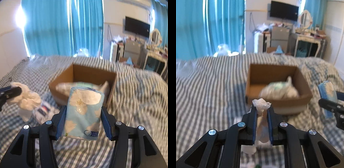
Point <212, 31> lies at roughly 173 cm from the camera.
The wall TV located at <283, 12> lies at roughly 161 cm from the camera.
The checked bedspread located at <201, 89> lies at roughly 36 cm from the camera.
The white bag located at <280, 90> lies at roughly 31 cm from the camera.
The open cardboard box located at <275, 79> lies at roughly 43 cm from the camera.
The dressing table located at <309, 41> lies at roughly 177 cm from the camera.
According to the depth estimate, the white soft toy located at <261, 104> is 11 cm from the camera.
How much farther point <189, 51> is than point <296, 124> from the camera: 82 cm.
